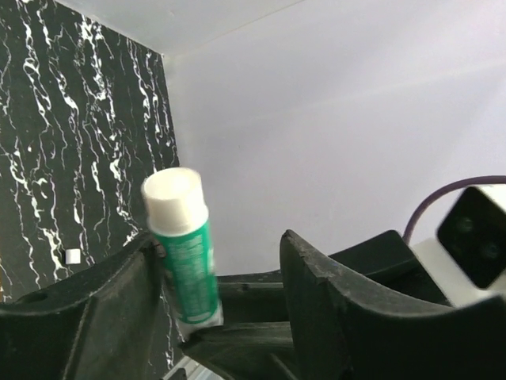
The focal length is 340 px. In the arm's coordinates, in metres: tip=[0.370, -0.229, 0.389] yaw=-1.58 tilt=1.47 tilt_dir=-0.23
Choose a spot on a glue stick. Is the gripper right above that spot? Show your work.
Glue stick: at (177, 220)
Going straight down, the gripper lands: left of the image
Error right in the image ≈ -0.046 m (measured parallel to the ground, though from here the point appears right of the landing spot)
Error up in the image ≈ -0.011 m
Image right, in the arm's axes = (cos(yaw), sin(yaw)) = (cos(-1.58), sin(-1.58)) = (-0.009, -1.000)
Image up, in the arm's axes = (-sin(yaw), cos(yaw)) = (1.000, -0.009)
Move = error right * image right + error up * image up = -0.046 * (-0.009, -1.000) + (-0.011) * (1.000, -0.009) = (-0.011, 0.046) m
Goal = tip + move = (0.370, -0.229) + (-0.011, 0.046) = (0.359, -0.183) m
Distance to move = sqrt((-0.011)^2 + 0.046^2) = 0.047 m
Lined up (within 0.02 m)? 0.047 >= 0.02, so no
